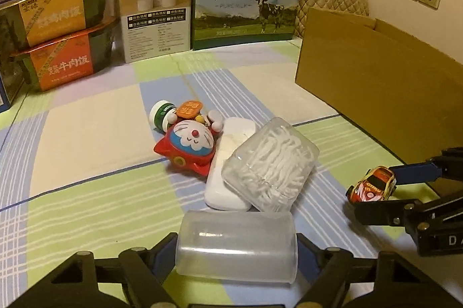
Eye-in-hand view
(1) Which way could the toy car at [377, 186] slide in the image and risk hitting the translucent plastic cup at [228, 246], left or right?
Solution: left
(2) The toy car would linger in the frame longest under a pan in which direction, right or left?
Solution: right
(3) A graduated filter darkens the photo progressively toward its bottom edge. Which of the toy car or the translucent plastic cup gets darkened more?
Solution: the translucent plastic cup
